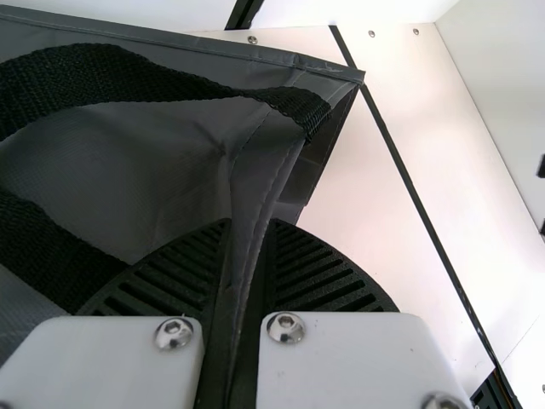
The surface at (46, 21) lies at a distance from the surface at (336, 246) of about 15.5 inches.
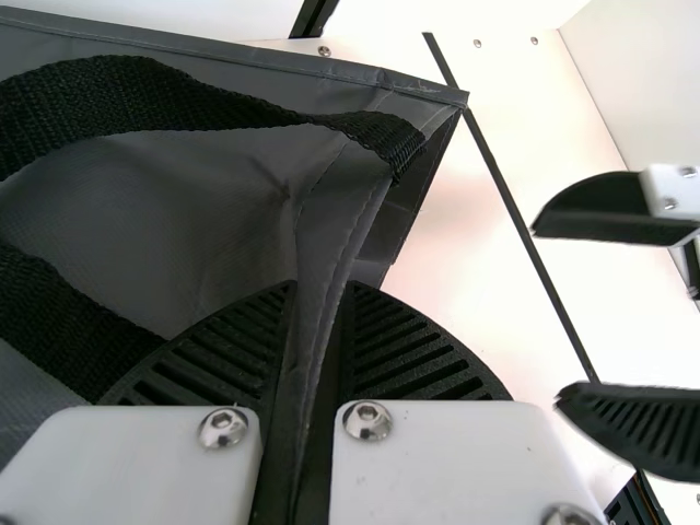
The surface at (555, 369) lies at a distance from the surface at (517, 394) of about 2.7 inches.
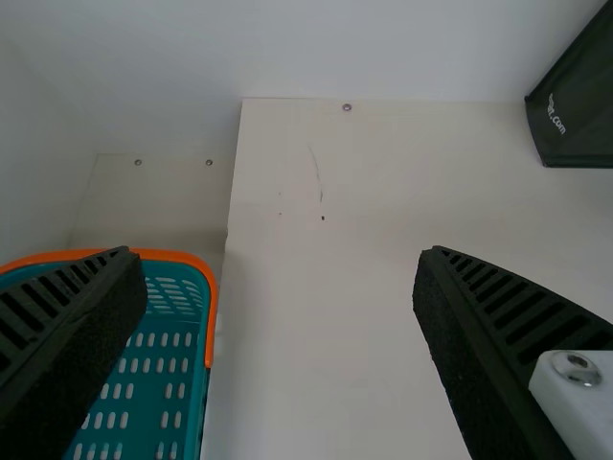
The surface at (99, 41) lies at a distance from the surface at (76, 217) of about 12.5 inches.
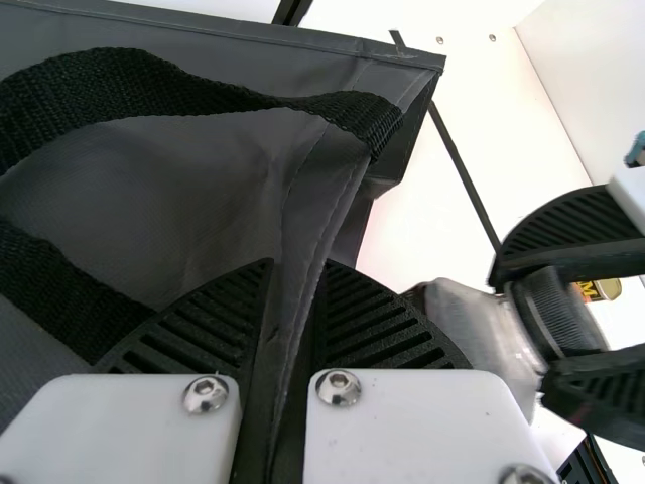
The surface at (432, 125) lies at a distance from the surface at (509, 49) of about 11.5 inches.
